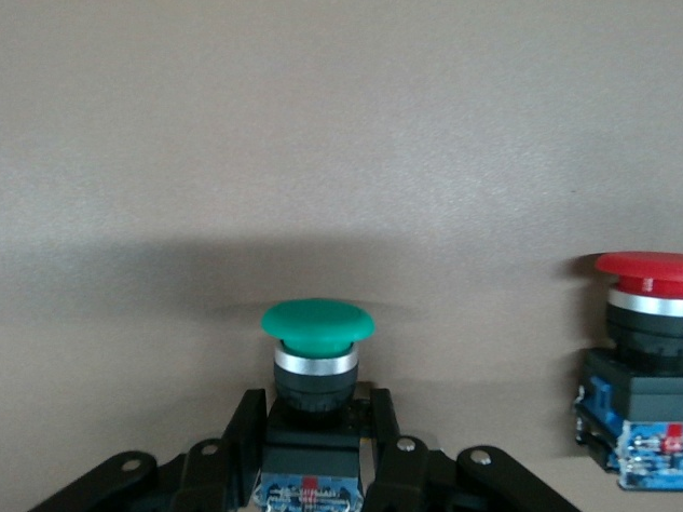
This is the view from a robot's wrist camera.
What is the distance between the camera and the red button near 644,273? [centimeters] 13.3 cm
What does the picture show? A green push button sits between two black gripper fingers on a plain light surface, with a red push button off to the right.
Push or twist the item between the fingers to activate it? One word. Push
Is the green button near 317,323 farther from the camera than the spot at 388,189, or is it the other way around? the spot at 388,189
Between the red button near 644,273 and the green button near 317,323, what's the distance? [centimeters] 10.7 cm
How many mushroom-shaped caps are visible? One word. Two
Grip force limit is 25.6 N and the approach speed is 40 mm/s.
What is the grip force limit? The grip force limit is 25.6 N.
